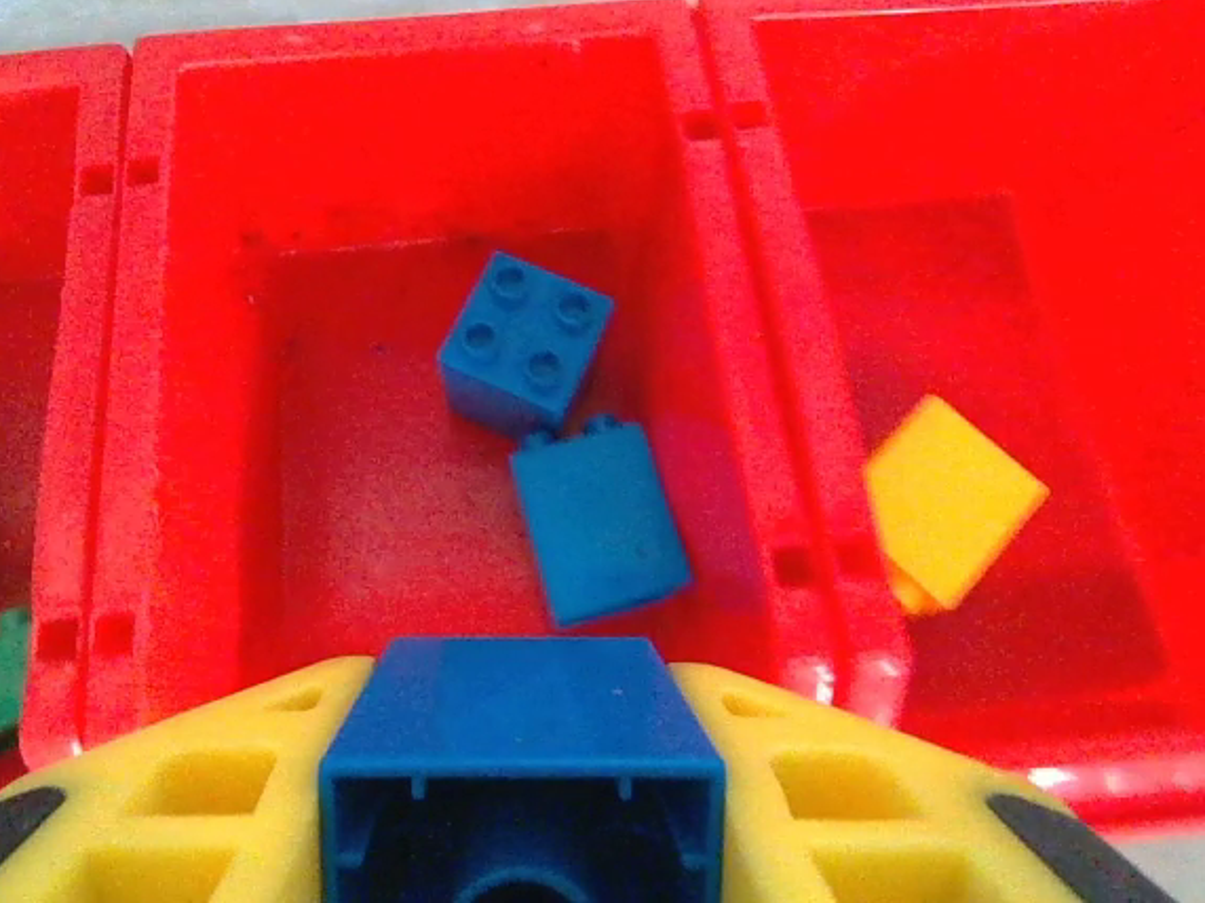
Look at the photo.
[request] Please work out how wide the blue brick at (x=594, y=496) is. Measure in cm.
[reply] 3.1
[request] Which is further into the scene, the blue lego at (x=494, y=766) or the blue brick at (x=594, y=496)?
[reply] blue brick
